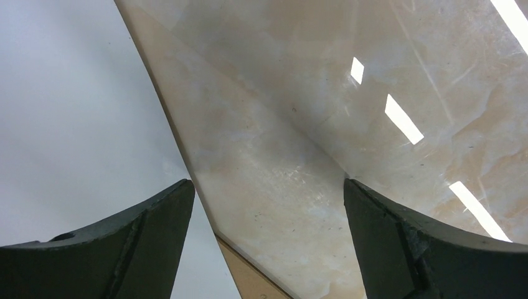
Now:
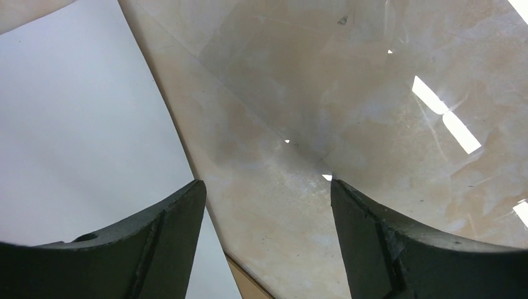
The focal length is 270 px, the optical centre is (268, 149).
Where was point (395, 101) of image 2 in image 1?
[399, 58]
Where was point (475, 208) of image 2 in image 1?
[473, 169]
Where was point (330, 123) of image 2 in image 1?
[331, 84]
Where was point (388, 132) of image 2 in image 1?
[391, 93]
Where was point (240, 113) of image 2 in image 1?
[231, 76]
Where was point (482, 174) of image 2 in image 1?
[483, 133]
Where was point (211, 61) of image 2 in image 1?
[199, 15]
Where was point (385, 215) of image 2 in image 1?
on the gripper
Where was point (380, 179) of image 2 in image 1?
[381, 143]
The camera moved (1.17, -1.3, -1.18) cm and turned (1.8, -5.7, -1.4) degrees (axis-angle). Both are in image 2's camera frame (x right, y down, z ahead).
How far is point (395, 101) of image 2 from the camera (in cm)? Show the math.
In image 1: (399, 58)
Lens distortion: small
With the camera's turn undone = (399, 58) rotated by (-1.8, 5.7, 1.4) degrees = (435, 66)
Disparity in x = 435 - 395 = 40 px
Pixels from centre = 435 - 268 = 167 px
Depth = (focal length * move right - pixels from centre * move ahead) / disparity = (270 * 1.17 - 167 * (-1.18)) / 40 = (315.9 - (-197.06)) / 40 = 512.96 / 40 = 12.8 cm
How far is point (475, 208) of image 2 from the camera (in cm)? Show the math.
In image 1: (473, 169)
Lens distortion: small
With the camera's turn undone = (473, 169) rotated by (-1.8, 5.7, 1.4) degrees = (519, 185)
Disparity in x = 519 - 475 = 44 px
Pixels from centre = 519 - 268 = 251 px
Depth = (focal length * move right - pixels from centre * move ahead) / disparity = (270 * 1.17 - 251 * (-1.18)) / 44 = (315.9 - (-296.18)) / 44 = 612.08 / 44 = 13.9 cm
